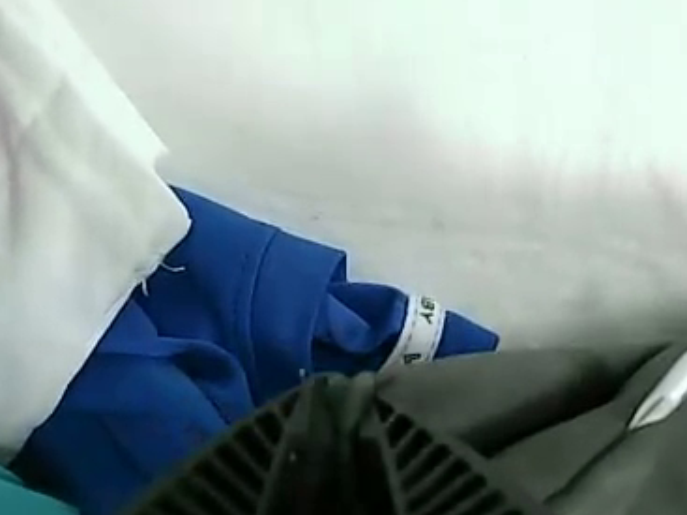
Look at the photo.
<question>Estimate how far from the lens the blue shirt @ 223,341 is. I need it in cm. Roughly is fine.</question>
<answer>About 22 centimetres.</answer>
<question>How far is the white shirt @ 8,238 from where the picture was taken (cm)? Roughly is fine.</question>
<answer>That's 21 centimetres.</answer>
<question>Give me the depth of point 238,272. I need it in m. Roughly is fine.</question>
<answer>0.22 metres.</answer>
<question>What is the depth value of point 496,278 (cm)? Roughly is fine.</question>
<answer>Somewhere near 22 centimetres.</answer>
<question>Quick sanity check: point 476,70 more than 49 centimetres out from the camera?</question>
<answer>No</answer>
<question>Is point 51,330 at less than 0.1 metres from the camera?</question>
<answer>No</answer>
